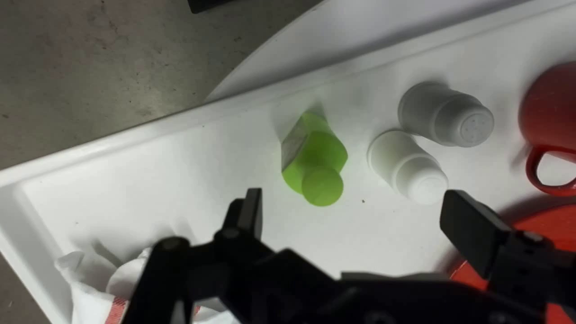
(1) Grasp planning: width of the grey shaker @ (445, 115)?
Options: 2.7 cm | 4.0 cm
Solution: 4.0 cm
